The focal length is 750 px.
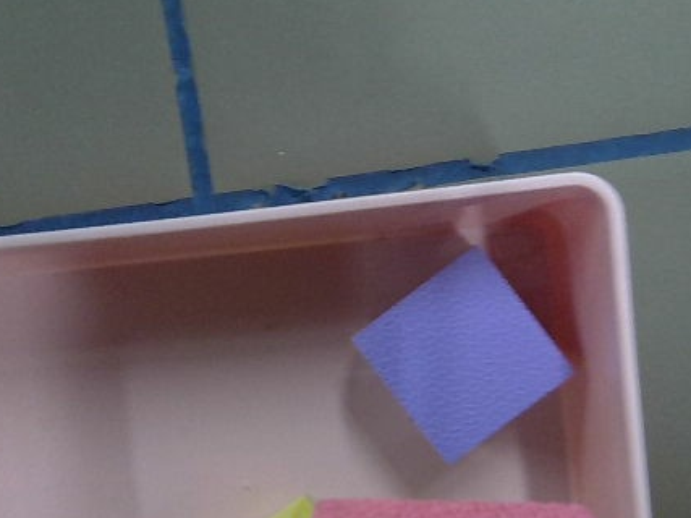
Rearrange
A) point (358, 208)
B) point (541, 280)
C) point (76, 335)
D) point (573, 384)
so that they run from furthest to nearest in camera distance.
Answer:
point (76, 335), point (541, 280), point (573, 384), point (358, 208)

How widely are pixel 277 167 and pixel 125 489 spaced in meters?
0.171

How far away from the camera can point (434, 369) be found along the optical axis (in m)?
0.285

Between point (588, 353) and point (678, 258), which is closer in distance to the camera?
point (588, 353)

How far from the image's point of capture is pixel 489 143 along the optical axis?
34.2 centimetres

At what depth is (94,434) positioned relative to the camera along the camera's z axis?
1.197ft

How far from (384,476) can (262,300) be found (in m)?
0.101

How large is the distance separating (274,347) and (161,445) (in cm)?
7.3

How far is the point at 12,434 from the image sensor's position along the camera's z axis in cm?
37.1

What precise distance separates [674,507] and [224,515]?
211 millimetres

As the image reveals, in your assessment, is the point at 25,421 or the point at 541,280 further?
the point at 25,421

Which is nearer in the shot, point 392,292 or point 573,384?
point 573,384

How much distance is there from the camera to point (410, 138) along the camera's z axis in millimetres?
346

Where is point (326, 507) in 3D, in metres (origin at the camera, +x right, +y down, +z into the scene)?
(-0.005, 0.058, 0.173)

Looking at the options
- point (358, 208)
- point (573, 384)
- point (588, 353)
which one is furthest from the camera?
point (573, 384)

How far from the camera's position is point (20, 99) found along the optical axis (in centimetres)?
37.1

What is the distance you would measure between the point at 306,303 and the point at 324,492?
0.091 metres

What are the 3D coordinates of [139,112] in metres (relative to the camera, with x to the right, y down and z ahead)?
(-0.096, -0.069, 0.363)

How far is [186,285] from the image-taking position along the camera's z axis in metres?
0.359

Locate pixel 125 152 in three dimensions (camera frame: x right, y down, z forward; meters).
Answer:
(-0.103, -0.050, 0.364)

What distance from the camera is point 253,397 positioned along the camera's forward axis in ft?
1.164

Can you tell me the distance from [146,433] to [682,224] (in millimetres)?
268

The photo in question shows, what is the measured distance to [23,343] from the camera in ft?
1.212
